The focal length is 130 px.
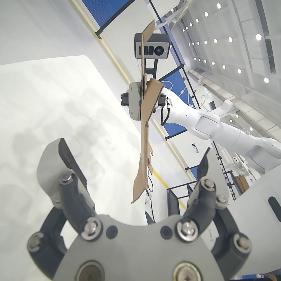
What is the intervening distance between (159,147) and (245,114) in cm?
411.1

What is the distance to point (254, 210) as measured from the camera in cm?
34.6

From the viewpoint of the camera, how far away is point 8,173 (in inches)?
7.56

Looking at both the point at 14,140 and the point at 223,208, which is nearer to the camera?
the point at 223,208

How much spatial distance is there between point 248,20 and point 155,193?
5.31 meters

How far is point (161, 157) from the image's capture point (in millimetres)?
2743

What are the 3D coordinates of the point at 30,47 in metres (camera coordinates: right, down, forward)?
(-0.955, -0.806, 1.027)

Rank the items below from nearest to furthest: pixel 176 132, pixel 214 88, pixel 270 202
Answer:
pixel 270 202 → pixel 176 132 → pixel 214 88

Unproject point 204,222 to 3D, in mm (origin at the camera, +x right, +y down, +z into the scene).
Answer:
(33, 42, 63)

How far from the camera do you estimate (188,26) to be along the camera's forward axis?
5.38m

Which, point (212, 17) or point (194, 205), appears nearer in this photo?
point (194, 205)

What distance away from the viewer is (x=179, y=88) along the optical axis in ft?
9.25

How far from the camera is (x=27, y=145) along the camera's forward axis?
0.767 ft

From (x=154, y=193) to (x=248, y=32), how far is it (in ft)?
17.35

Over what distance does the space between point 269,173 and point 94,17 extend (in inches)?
133.96

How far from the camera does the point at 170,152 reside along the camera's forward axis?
3.42 m

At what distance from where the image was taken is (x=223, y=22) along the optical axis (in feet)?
13.35

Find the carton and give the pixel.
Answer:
(145, 125)
